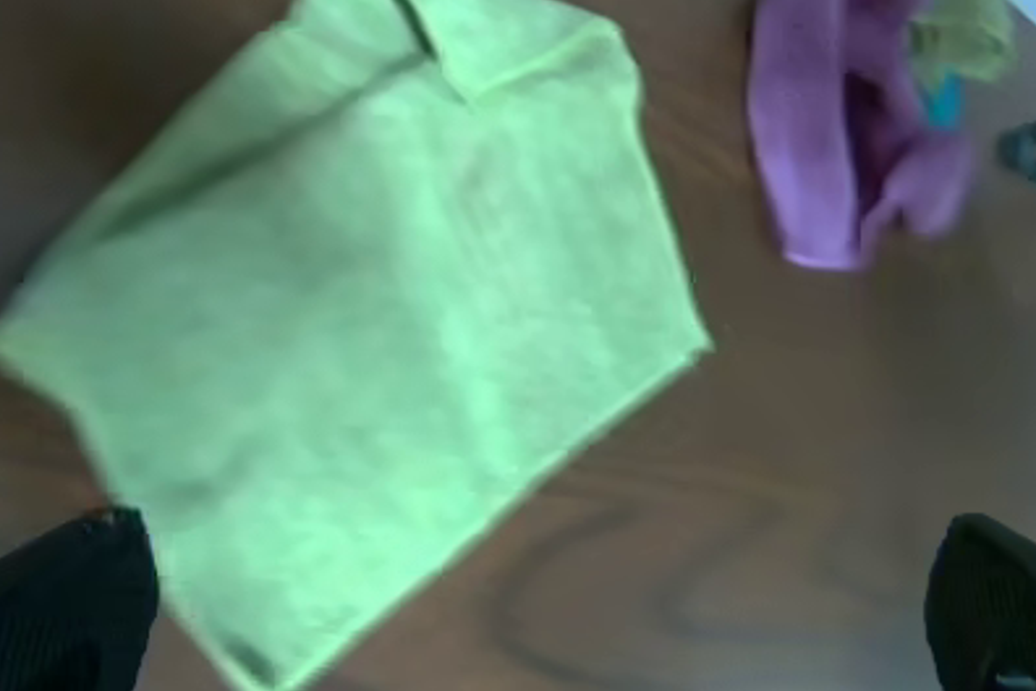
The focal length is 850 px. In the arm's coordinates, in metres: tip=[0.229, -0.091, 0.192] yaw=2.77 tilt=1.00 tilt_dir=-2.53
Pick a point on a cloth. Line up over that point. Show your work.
Cloth: at (359, 304)
Going straight down, the gripper lands at: (59, 534)
Error right in the image: about 0.087 m
Error up in the image: about 0.081 m
Image right, in the arm's axes = (cos(yaw), sin(yaw)) = (cos(2.77), sin(2.77)) = (-0.932, 0.363)
Image up, in the arm's axes = (-sin(yaw), cos(yaw)) = (-0.363, -0.932)
Move = error right * image right + error up * image up = 0.087 * (-0.932, 0.363) + 0.081 * (-0.363, -0.932) = (-0.110, -0.044) m
New position = tip + move = (0.229, -0.091) + (-0.110, -0.044) = (0.119, -0.135) m
Distance to move = sqrt((-0.110)^2 + (-0.044)^2) = 0.118 m
Lined up already (within 0.02 m)? 0.118 >= 0.02, so no
